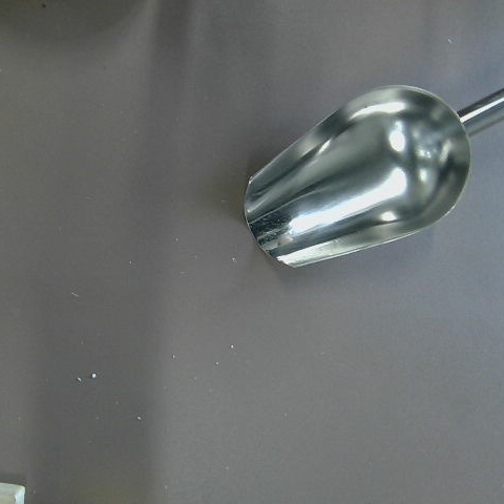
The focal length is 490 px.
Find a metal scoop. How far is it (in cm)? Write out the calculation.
Position in the image: (379, 170)
Endpoints: (363, 96), (427, 225)
Apparent span = √((427 − 363)² + (225 − 96)²) = 144 px
Real span ≈ 9.5 cm
Distance = focal length × real span ÷ apparent span = 490 × 9.5 ÷ 144 = 32.3 cm
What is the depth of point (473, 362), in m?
0.346
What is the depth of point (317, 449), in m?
0.346
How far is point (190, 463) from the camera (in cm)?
34.7
